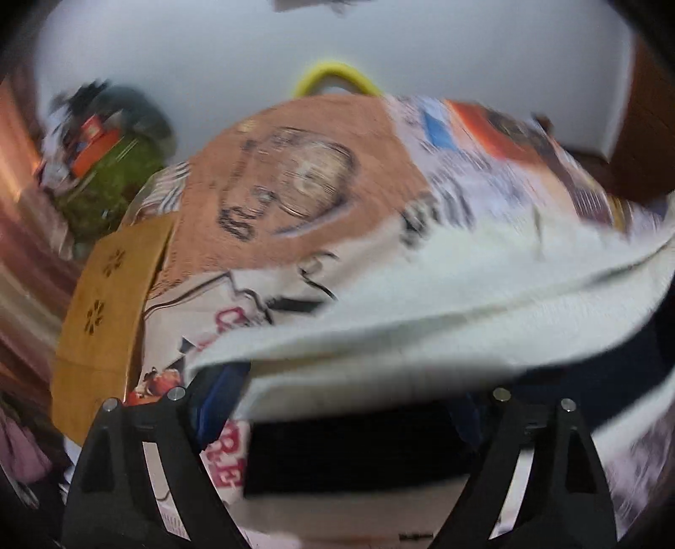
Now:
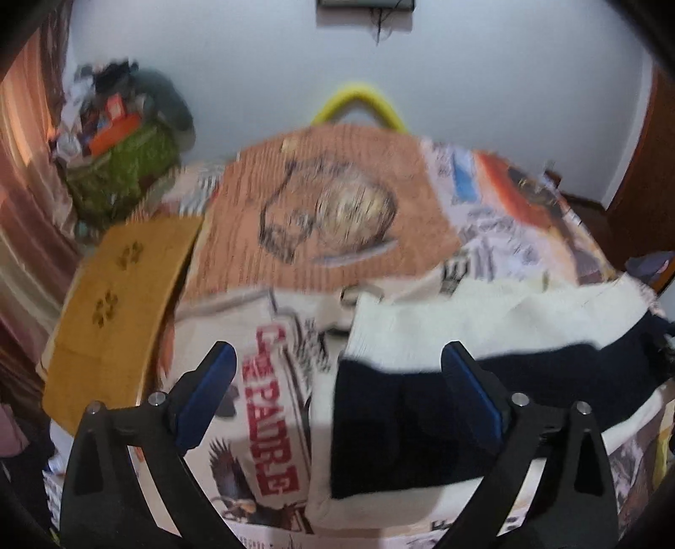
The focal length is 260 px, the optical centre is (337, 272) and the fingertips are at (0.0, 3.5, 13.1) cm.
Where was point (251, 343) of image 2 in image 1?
[210, 328]
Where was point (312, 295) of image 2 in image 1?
[272, 270]
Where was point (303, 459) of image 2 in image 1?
[252, 450]
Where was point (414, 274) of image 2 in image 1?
[376, 230]
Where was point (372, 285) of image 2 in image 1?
[331, 249]
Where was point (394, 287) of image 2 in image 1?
[353, 248]
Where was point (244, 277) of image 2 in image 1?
[206, 262]
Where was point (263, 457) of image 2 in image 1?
[213, 447]
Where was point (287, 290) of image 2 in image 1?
[247, 268]
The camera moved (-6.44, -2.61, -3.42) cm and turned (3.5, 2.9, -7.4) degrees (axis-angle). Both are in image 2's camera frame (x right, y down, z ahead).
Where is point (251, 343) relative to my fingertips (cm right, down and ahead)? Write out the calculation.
Same point in image 1: (210, 328)
Lens distortion: too large to triangulate
Depth ≈ 29.1 cm
Right of the camera ≈ -10.4 cm
Down from the camera ≈ 8.5 cm
From the fingertips = (right, down, depth) − fingertips = (-10.4, 8.5, 29.1) − (0.0, 3.5, 13.1) = (-10.4, 5.0, 16.0) cm
Would the fingertips close on that exact spot? no
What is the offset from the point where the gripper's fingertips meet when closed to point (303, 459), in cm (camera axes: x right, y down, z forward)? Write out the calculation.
Same point in image 1: (252, 450)
Lens distortion: too large to triangulate
Depth ≈ 18.7 cm
Right of the camera ≈ -3.1 cm
Down from the camera ≈ 16.7 cm
From the fingertips = (right, down, depth) − fingertips = (-3.1, 16.7, 18.7) − (0.0, 3.5, 13.1) = (-3.1, 13.2, 5.6) cm
Would the fingertips close on that exact spot? no
